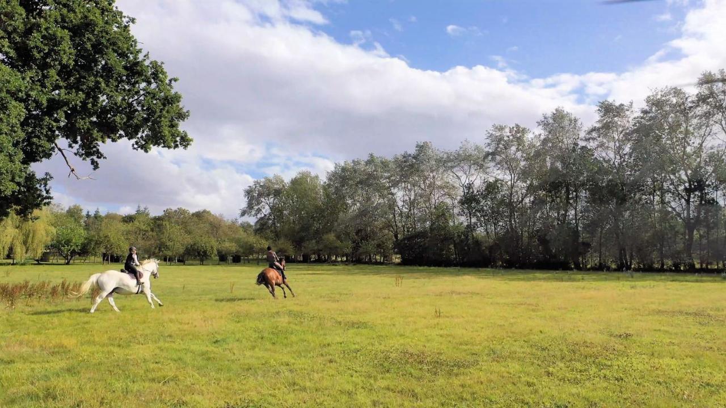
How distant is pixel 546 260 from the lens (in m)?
52.9

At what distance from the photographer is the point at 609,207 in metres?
47.2

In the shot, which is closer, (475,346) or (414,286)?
(475,346)

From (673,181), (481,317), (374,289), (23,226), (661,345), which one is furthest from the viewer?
(23,226)

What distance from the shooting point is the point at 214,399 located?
6.57 metres

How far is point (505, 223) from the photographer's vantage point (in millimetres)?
58562

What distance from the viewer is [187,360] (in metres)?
8.80

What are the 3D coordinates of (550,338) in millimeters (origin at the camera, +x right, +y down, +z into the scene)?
(4575, 3288, 10586)

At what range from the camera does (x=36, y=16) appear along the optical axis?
1700 cm

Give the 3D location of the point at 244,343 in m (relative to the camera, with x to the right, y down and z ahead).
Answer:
(-2.79, 3.29, 10.22)

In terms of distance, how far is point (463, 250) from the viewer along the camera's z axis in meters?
62.7

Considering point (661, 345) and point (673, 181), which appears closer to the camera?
point (661, 345)

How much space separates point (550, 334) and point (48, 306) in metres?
18.3

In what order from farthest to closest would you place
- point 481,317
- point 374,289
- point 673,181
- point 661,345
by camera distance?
point 673,181, point 374,289, point 481,317, point 661,345

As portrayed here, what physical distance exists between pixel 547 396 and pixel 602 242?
48329 millimetres

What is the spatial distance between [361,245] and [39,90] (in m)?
61.3

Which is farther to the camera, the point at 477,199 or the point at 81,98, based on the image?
the point at 477,199

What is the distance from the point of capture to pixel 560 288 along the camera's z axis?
1007 inches

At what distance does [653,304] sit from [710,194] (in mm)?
34065

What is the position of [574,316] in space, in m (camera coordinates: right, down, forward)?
(6.93, 3.68, 14.20)

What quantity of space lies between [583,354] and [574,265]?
4640cm

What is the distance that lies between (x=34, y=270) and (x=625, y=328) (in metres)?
57.4

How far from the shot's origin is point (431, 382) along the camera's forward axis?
7.26 metres
